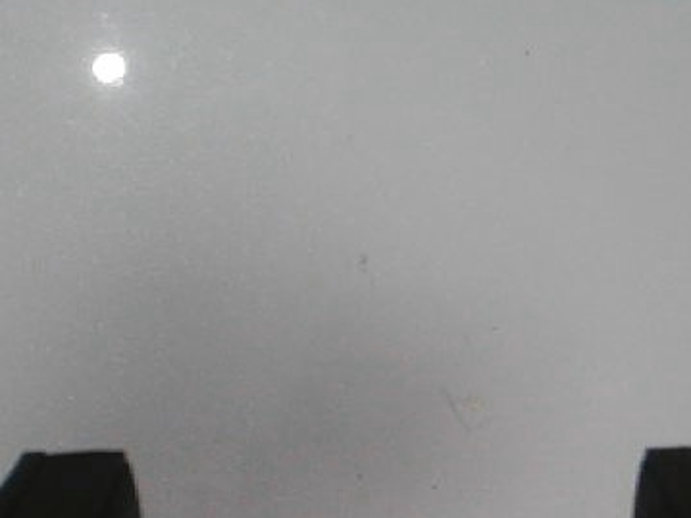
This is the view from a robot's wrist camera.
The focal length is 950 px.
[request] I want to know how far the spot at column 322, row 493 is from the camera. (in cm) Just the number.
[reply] 31.8
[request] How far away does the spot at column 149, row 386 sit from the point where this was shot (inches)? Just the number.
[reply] 13.0
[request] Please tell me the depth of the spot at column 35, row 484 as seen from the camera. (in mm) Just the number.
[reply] 103
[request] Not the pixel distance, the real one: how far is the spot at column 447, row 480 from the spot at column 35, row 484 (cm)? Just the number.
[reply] 23.1
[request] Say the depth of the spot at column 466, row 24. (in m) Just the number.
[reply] 0.373
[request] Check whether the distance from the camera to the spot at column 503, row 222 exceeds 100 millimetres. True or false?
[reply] True.
